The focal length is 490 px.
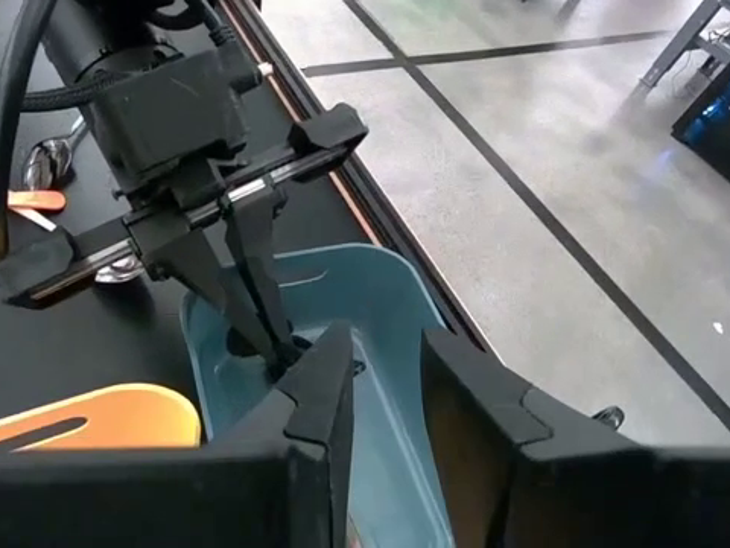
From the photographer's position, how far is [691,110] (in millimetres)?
2325

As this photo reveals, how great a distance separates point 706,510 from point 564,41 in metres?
3.17

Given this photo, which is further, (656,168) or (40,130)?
(656,168)

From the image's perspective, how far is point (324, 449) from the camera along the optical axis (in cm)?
6.1

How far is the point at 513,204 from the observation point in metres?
1.80

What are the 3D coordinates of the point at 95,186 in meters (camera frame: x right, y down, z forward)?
(-0.222, -0.072, 0.392)

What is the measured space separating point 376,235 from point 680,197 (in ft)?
6.97

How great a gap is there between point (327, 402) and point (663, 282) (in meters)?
1.99

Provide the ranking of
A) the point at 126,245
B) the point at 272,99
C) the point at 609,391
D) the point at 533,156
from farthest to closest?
the point at 533,156, the point at 609,391, the point at 272,99, the point at 126,245

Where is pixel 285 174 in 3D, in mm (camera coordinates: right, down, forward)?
(-41, -50, 249)

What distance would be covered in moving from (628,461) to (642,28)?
3831 millimetres

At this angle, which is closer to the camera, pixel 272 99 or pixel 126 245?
pixel 126 245

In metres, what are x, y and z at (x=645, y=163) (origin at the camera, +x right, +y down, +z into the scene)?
(1.209, -0.477, 2.201)

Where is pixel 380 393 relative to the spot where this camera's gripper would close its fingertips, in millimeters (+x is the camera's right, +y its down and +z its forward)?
(7, 63, 228)

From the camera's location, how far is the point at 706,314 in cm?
172.0

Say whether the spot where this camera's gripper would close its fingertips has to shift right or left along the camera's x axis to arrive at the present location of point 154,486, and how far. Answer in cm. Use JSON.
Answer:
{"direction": "left", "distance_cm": 1.9}

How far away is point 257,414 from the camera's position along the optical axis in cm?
6.7

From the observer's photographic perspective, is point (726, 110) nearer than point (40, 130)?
No

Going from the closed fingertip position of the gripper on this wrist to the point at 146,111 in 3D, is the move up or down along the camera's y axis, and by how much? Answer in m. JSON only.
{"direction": "up", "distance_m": 0.081}

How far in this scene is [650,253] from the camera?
1.84m

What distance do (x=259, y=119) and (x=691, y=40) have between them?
8.839 ft

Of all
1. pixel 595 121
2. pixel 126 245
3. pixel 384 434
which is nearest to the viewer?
pixel 126 245

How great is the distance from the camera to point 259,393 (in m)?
0.32

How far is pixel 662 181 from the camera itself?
2.14 m

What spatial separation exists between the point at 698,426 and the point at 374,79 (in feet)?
5.44

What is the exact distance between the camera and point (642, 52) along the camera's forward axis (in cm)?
291.4

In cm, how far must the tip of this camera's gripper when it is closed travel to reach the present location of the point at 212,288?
14.2
